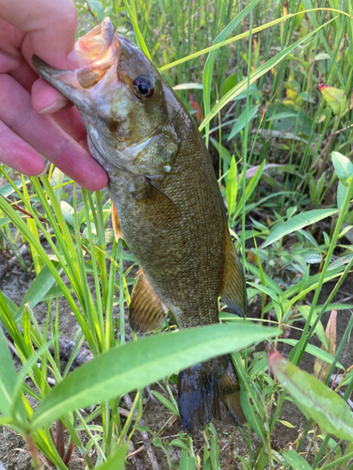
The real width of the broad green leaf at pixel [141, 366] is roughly 20 mm.
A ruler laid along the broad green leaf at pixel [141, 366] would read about 115 mm.
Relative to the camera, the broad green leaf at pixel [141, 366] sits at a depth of 235 mm.
